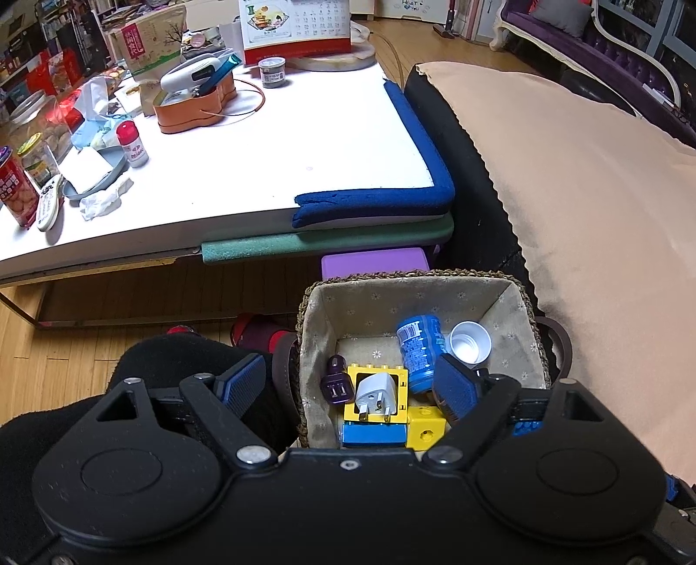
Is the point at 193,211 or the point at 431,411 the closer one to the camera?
the point at 431,411

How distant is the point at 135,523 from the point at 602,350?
1.108ft

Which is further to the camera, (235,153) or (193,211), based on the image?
(235,153)

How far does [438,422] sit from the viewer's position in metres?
0.28

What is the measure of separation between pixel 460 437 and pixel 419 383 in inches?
9.92

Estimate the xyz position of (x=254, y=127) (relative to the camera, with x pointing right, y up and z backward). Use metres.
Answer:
(-0.165, 0.268, -0.492)

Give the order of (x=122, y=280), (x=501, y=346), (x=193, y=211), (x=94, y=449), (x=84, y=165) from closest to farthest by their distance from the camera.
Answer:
(x=94, y=449)
(x=501, y=346)
(x=193, y=211)
(x=84, y=165)
(x=122, y=280)

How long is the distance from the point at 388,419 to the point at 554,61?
2.43 metres

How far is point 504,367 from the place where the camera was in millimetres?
320

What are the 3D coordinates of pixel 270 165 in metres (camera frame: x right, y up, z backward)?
(-0.117, 0.173, -0.437)

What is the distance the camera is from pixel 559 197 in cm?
32.1

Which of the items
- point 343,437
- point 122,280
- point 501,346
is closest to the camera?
point 343,437

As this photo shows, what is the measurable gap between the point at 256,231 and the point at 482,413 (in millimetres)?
393

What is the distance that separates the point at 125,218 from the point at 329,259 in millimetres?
309

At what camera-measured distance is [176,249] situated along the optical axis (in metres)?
0.43

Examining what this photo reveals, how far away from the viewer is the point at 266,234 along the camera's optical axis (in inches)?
16.69

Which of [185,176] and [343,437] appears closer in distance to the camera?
[343,437]

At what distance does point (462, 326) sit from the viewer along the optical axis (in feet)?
1.12

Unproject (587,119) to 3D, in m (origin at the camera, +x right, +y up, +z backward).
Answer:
(0.473, 0.333, -0.461)

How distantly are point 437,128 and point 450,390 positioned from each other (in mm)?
476

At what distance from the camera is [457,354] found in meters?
0.34

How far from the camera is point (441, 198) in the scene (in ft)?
1.35

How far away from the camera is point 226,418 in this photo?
7.3 centimetres
